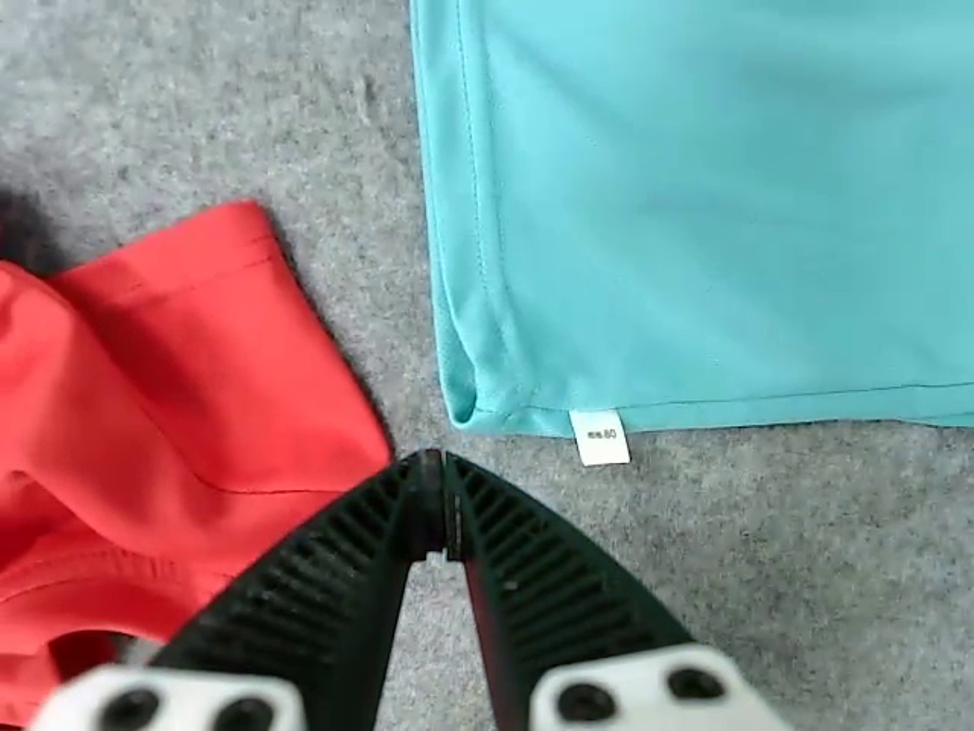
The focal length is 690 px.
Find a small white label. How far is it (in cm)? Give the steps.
Pixel: (604, 436)
Opposite edges: (594, 412), (607, 464)
Apparent size = √((607 - 594)² + (464 - 412)²) = 54 px
True size ≈ 1.7 cm
Distance = focal length × true size / apparent size = 690 × 1.7 / 54 = 21.7 cm
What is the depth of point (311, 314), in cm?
21.0
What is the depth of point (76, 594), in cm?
18.8
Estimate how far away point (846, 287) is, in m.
0.212
